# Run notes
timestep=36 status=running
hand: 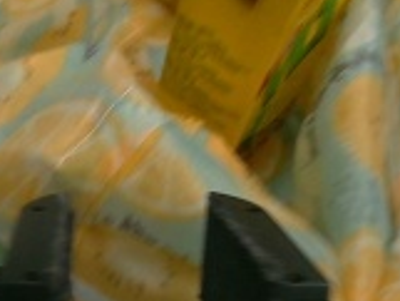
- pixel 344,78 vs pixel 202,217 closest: pixel 202,217
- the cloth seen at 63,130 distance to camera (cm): 13.8
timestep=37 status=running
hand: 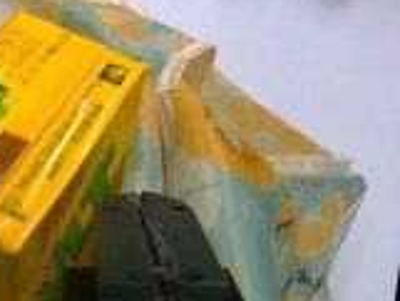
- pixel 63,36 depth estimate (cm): 14.2
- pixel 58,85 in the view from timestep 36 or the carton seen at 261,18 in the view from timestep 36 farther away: carton seen at 261,18 in the view from timestep 36
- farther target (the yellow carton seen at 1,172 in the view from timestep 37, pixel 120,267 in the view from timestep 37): yellow carton seen at 1,172 in the view from timestep 37
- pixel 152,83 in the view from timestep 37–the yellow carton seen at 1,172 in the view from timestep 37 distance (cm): 8.4
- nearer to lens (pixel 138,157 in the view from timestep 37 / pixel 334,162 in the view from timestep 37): pixel 138,157 in the view from timestep 37
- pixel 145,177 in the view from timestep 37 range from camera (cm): 16.3
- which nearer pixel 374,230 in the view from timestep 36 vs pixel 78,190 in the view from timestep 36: pixel 78,190 in the view from timestep 36
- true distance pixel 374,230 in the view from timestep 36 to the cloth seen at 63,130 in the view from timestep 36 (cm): 8.7
